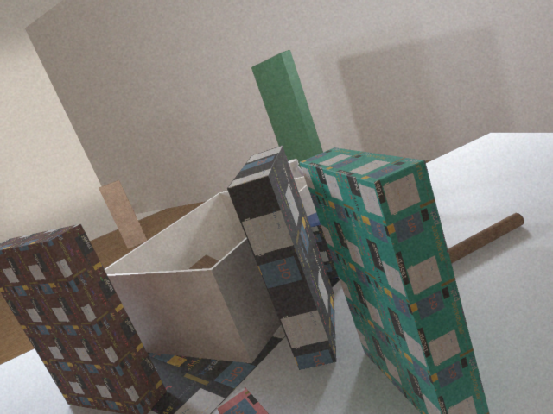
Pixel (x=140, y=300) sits 758 mm from the camera.
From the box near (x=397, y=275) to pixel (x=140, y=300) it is 519 mm.
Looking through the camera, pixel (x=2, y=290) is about 677 mm away.
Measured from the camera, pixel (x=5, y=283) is 662 mm away.
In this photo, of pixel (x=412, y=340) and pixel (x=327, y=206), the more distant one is pixel (x=327, y=206).
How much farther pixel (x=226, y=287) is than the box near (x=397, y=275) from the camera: 266 mm.
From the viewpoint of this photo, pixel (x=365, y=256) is 446 mm away.
